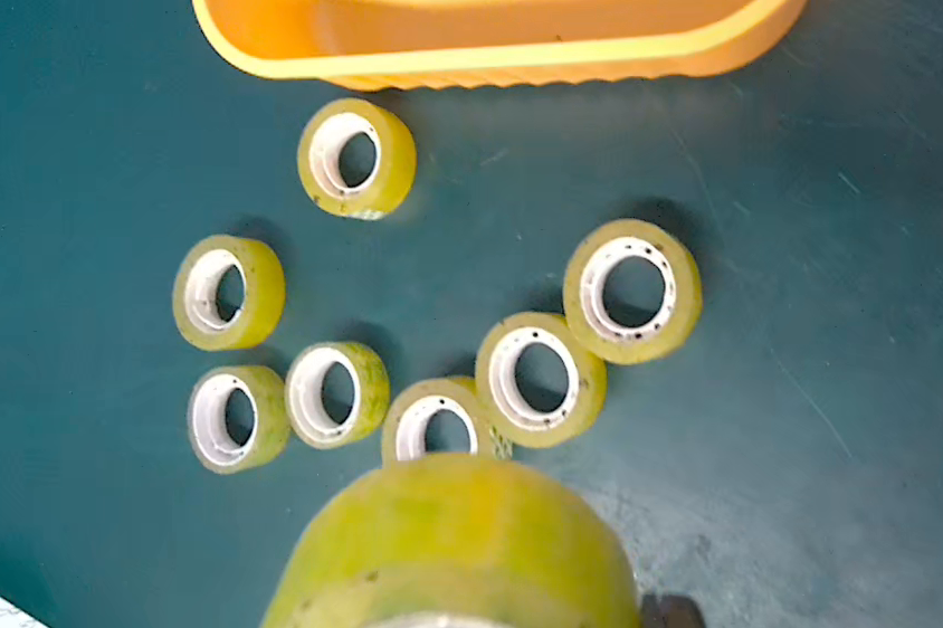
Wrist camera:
Operator: Looking from the camera, where would a wedge on the tape roll at (624, 243) stop it from drifting sideways into the yellow roll at (363, 200), right or left?
Robot: left
Operator: Suppose I mirror this picture across its horizontal axis. Would the tape roll at (624, 243) then appear on the right or left?
Robot: right
